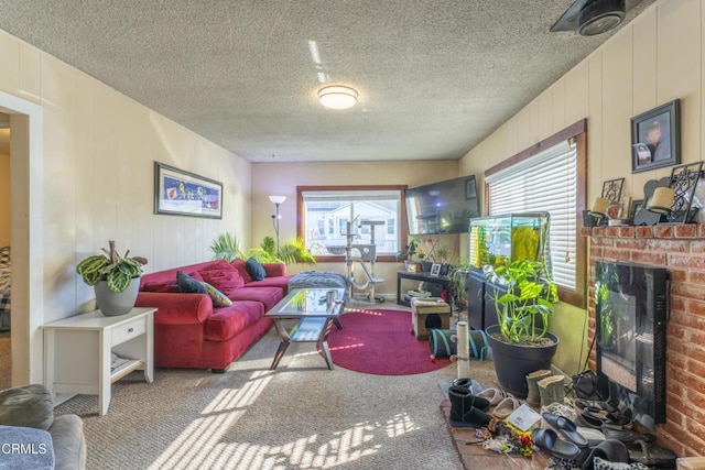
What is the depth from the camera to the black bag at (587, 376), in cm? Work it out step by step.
Edges: (593, 335), (597, 398)
True span across the line of sight: about 38.6 cm
Span in pixels = sqrt((597 - 593)^2 + (398 - 335)^2) = 63 px
Focal length: about 330 px
Distance from the camera = focal length * true span / span in pixels = 330 * 38.6 / 63 = 202.2 cm
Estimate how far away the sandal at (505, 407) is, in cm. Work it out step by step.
Edges: (495, 417), (516, 398)
True span across the line of sight: about 17.4 cm
Span in pixels = sqrt((516 - 495)^2 + (417 - 398)^2) = 28 px
Distance from the camera = focal length * true span / span in pixels = 330 * 17.4 / 28 = 205.1 cm
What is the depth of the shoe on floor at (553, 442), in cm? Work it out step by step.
Edges: (533, 431), (577, 458)
True span across the line of sight: about 25.5 cm
Span in pixels = sqrt((577 - 533)^2 + (458 - 431)^2) = 52 px
Distance from the camera = focal length * true span / span in pixels = 330 * 25.5 / 52 = 161.8 cm
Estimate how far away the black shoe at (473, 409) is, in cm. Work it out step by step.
Edges: (448, 417), (492, 417)
True span across the line of sight: about 25.5 cm
Span in pixels = 492 - 448 = 44 px
Distance from the camera = focal length * true span / span in pixels = 330 * 25.5 / 44 = 191.2 cm
